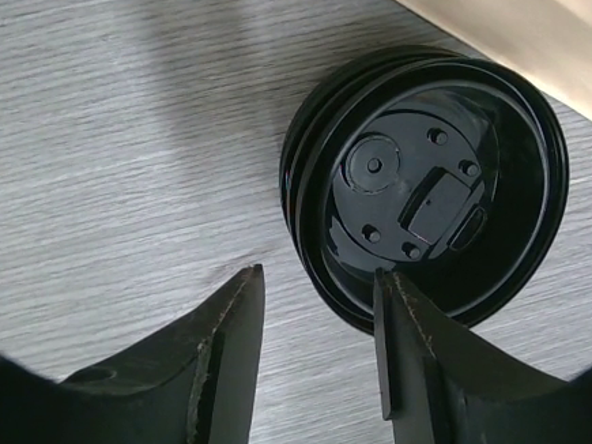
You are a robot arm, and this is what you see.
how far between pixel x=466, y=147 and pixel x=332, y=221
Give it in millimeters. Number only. 50
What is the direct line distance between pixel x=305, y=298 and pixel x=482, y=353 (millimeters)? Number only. 146
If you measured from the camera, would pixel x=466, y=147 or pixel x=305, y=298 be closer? pixel x=466, y=147
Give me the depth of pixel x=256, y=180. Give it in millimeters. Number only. 205
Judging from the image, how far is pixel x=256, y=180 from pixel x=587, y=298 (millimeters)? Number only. 171
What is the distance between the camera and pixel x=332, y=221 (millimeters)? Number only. 171
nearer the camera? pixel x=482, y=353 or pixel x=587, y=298 pixel x=482, y=353
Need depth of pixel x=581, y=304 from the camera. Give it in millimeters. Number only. 250
